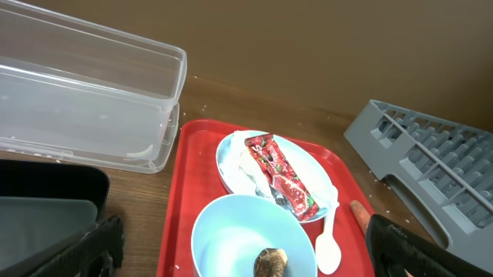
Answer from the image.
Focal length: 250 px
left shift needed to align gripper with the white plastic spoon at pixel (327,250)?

no

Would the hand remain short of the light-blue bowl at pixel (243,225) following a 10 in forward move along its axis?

no

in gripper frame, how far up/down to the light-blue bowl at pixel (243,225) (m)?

down by 0.141

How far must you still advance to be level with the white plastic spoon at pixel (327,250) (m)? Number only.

0.138

